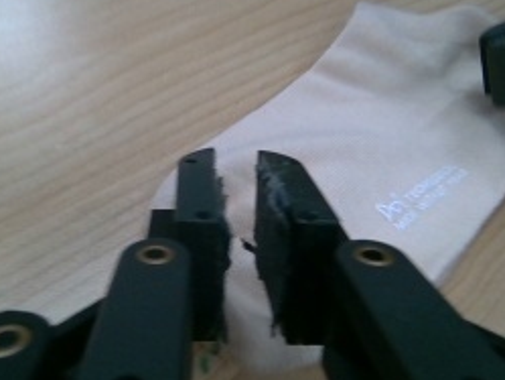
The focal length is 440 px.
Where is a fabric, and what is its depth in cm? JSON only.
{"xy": [414, 155], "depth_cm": 15.6}
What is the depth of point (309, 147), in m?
0.15
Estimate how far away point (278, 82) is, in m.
0.17
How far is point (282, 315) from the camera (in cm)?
8.3
